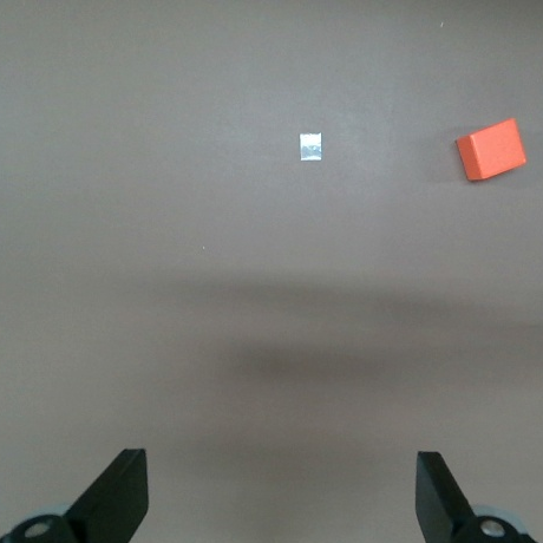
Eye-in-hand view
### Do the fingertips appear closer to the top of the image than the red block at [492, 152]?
nope

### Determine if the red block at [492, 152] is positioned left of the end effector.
nope

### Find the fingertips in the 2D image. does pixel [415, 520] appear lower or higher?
lower

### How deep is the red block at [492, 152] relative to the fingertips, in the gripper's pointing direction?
approximately 0.333 m

